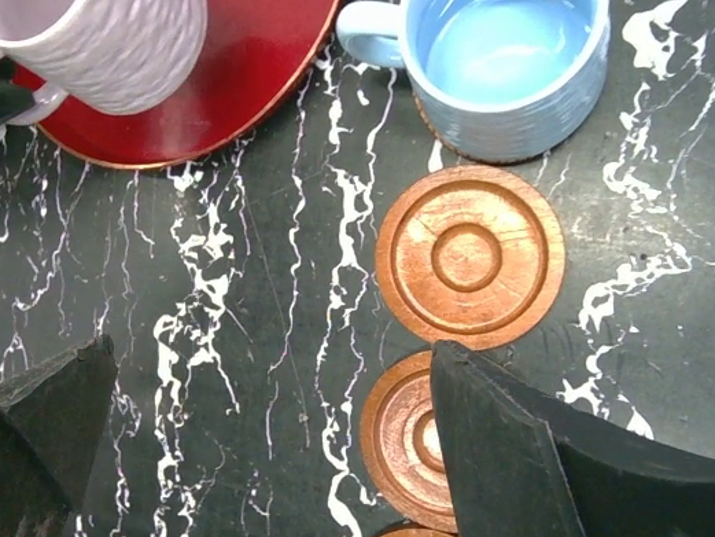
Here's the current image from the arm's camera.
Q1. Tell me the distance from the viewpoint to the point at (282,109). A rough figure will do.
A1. around 41 cm

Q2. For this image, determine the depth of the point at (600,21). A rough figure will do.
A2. around 26 cm

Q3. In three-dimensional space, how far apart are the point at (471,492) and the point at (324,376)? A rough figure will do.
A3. around 28 cm

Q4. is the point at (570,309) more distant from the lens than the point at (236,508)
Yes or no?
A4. no

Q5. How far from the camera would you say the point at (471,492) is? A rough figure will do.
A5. around 12 cm

